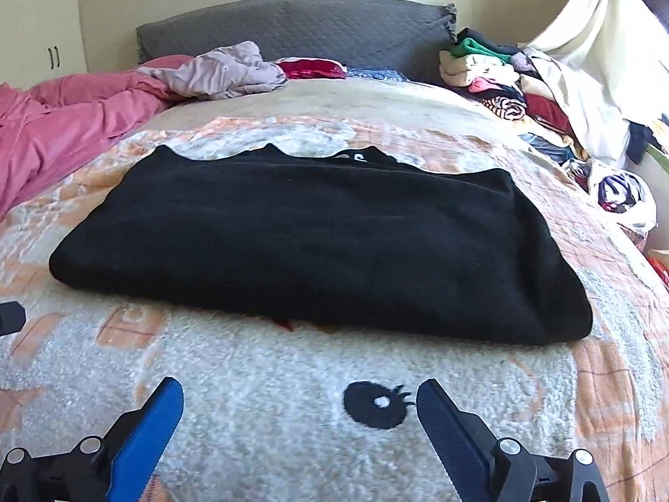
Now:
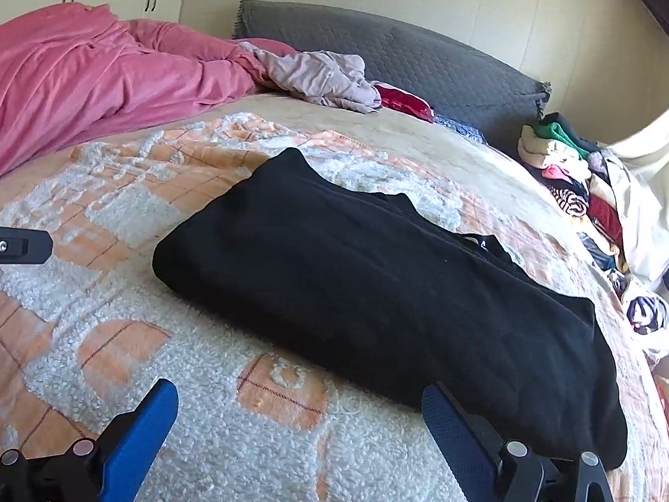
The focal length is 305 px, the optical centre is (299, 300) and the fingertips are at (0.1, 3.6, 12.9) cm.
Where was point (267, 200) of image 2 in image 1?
[126, 195]
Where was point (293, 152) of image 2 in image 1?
[160, 148]
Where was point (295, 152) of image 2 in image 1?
[161, 147]
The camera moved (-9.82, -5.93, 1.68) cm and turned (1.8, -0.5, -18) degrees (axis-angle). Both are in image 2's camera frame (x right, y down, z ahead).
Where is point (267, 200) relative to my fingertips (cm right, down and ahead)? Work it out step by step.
Match in image 1: (126, 195)
Lens distortion: too large to triangulate
Depth by eye ≈ 22.9 cm
Right of the camera ≈ -2.6 cm
Down from the camera ≈ -7.8 cm
Offset = (right, down, depth) - fingertips = (-2.6, -7.8, 22.9) - (0.1, 3.6, 12.9) = (-2.7, -11.4, 10.0) cm
Is that point where the fingertips would close? no
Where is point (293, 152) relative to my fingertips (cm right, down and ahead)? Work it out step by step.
Match in image 1: (160, 148)
Lens distortion: too large to triangulate
Depth by eye ≈ 30.0 cm
Right of the camera ≈ -0.7 cm
Down from the camera ≈ -15.8 cm
Offset = (right, down, depth) - fingertips = (-0.7, -15.8, 30.0) - (0.1, 3.6, 12.9) = (-0.8, -19.4, 17.1) cm
Is that point where the fingertips would close? no
